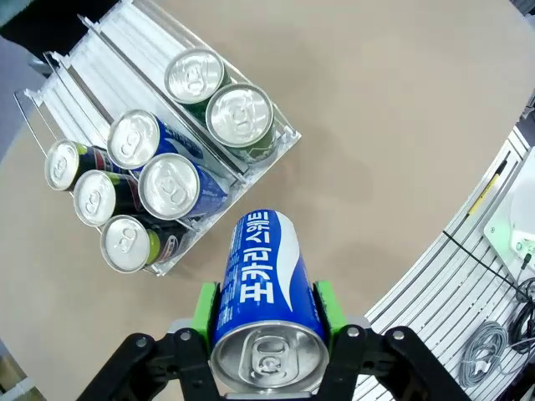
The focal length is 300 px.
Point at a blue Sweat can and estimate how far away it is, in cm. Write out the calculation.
Position in the image: (179, 188)
Edge pixels: (166, 219), (196, 163)
Span in pixels = √((196 − 166)² + (219 − 163)²) = 64 px
True span ≈ 5.0 cm
Depth = focal length × true span ÷ span in pixels = 300 × 5.0 ÷ 64 = 23.4 cm
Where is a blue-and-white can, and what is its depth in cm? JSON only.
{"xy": [140, 137], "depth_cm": 22.6}
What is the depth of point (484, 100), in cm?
34.8
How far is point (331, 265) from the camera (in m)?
0.360
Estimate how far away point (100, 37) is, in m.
0.376
